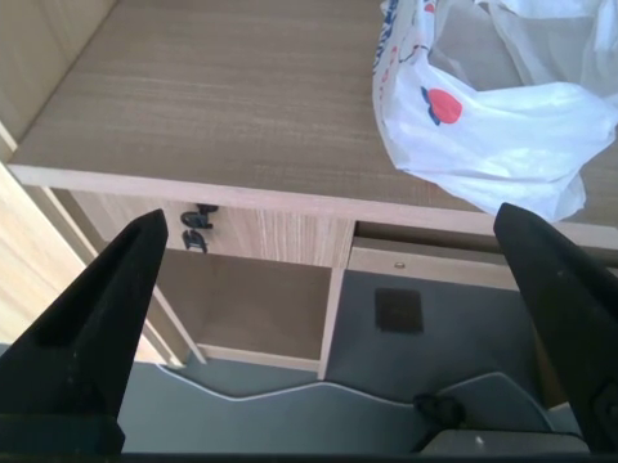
Query: I want to know how far point (395, 194) is from the bag at (496, 116). I need it in cm.
Result: That's roughly 11.6 cm.
Query: Is point (337, 376) out past 200 cm from the camera?
Result: no
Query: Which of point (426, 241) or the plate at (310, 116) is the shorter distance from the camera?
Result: I'd need a view that shows the plate, and this one doesn't.
